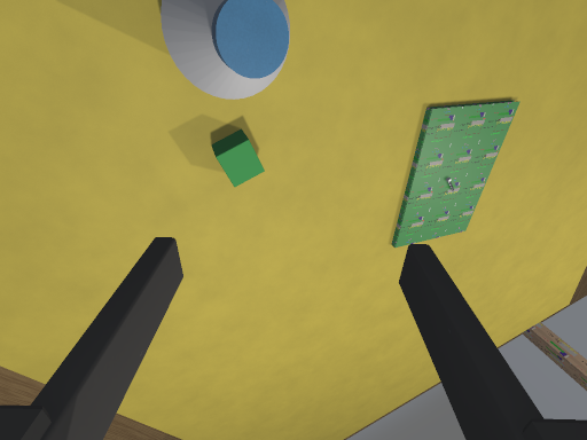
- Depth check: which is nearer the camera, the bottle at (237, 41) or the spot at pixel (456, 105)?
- The bottle at (237, 41)
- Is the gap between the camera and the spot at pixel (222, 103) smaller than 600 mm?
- Yes
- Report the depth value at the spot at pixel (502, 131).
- 442 mm
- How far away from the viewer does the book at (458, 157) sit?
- 439 mm
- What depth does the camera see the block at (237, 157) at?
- 296 mm
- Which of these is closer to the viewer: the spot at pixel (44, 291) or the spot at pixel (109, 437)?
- The spot at pixel (44, 291)
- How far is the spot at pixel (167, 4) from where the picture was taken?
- 144 mm
